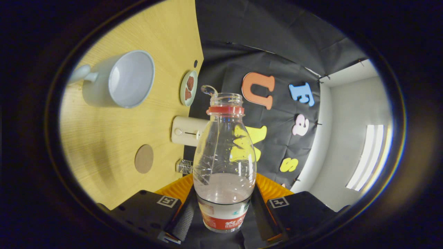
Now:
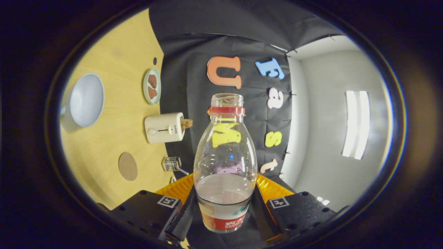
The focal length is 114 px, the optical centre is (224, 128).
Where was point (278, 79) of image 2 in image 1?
[308, 106]
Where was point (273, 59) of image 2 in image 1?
[306, 84]
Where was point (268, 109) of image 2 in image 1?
[291, 135]
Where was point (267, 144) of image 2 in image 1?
[281, 169]
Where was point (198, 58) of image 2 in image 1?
[235, 70]
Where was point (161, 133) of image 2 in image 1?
[187, 136]
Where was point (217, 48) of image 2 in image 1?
[254, 64]
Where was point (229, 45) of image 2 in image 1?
[267, 63]
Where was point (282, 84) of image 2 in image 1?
[310, 112]
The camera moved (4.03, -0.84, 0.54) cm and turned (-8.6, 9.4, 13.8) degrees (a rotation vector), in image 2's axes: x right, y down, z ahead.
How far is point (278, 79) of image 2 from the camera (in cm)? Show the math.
Match in image 1: (308, 106)
Lens distortion: too large to triangulate
Estimated depth ≈ 102.1 cm
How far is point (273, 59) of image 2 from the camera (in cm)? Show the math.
Match in image 1: (306, 84)
Lens distortion: too large to triangulate
Estimated depth ≈ 93.5 cm
